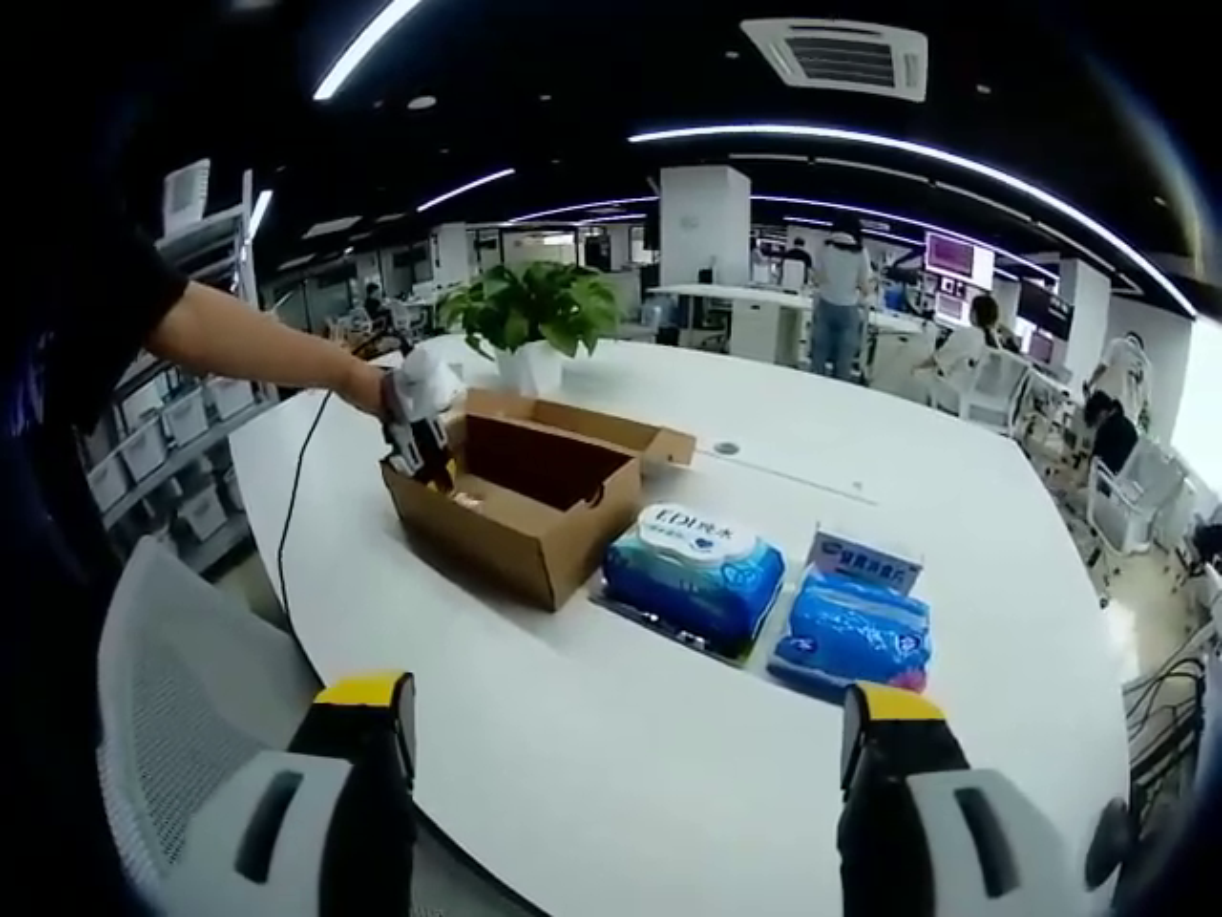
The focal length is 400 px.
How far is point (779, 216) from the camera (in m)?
5.020
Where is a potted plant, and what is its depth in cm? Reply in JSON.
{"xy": [541, 310], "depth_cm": 71.3}
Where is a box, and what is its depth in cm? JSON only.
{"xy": [548, 469], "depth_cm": 49.1}
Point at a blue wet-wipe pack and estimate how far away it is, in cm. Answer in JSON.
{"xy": [697, 572], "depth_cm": 31.4}
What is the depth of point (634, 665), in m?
0.308
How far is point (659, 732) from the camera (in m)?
0.256
